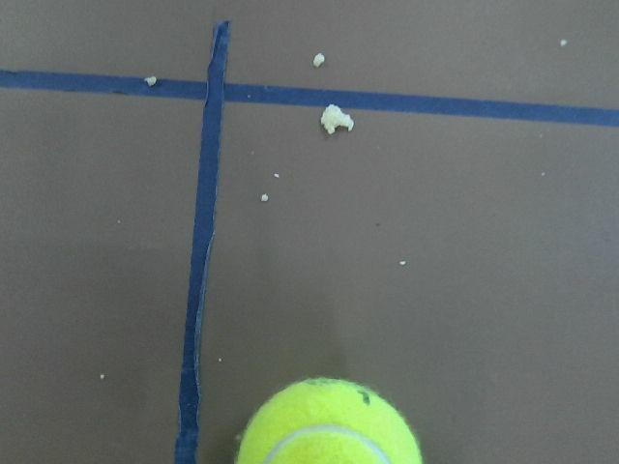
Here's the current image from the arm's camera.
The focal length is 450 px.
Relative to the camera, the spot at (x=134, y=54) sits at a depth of 23.1 cm.
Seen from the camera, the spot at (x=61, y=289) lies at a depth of 20.9 cm.
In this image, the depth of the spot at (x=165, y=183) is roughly 22.1 cm.
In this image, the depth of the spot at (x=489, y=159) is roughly 23.2 cm.
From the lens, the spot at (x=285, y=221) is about 22.0 cm away.
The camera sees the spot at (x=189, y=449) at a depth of 20.0 cm.
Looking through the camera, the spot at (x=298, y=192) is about 22.3 cm away.
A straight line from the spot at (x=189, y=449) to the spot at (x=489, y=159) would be 20.1 cm long.
